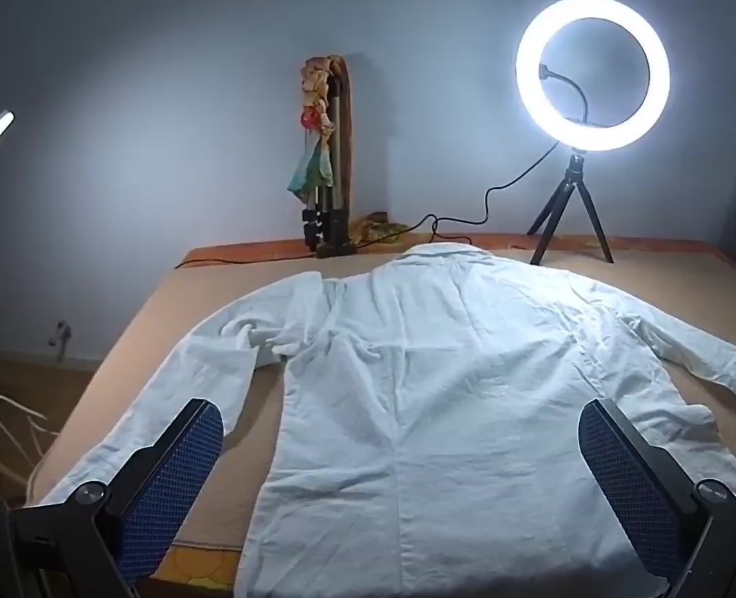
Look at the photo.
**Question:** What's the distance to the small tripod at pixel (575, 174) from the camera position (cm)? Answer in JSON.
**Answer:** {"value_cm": 62}

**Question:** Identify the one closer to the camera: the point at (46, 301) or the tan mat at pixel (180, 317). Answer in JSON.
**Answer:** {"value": "tan mat at pixel (180, 317)"}

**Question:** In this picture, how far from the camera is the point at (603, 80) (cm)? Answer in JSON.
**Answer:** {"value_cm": 58}

